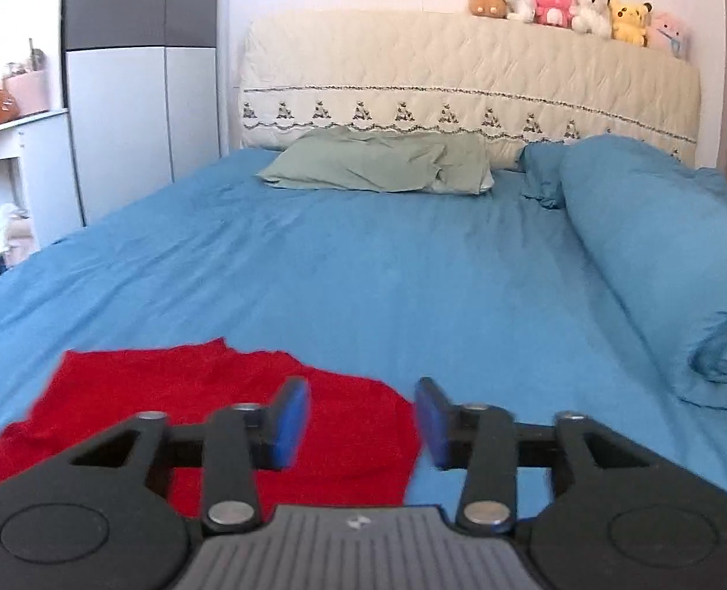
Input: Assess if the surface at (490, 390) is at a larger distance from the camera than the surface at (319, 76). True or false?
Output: false
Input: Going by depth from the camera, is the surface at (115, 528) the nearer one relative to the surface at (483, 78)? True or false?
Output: true
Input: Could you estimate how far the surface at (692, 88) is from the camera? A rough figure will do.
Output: 113 centimeters
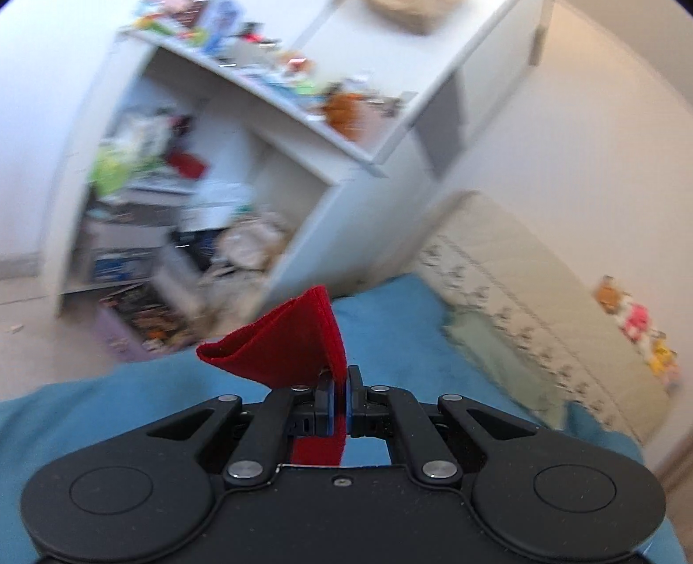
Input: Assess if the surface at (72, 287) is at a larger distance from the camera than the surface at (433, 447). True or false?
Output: true
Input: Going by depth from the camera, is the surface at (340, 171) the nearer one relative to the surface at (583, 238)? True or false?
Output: true
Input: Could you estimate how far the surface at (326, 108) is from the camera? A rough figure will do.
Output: 67 centimeters
